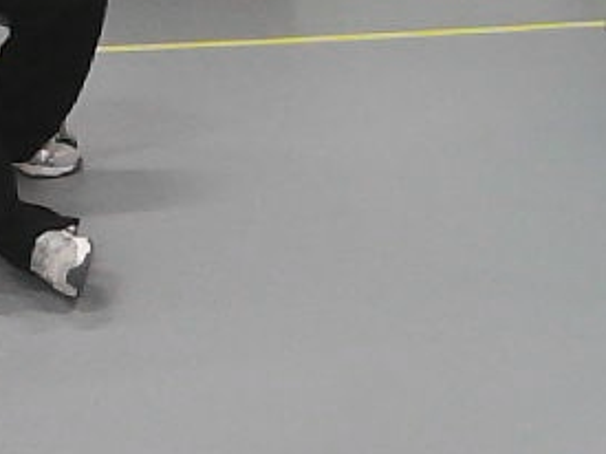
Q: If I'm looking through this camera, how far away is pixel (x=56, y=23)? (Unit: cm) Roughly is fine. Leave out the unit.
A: 231
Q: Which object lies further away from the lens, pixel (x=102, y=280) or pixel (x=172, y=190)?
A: pixel (x=172, y=190)
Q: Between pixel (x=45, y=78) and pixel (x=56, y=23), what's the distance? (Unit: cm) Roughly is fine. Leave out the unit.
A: 13
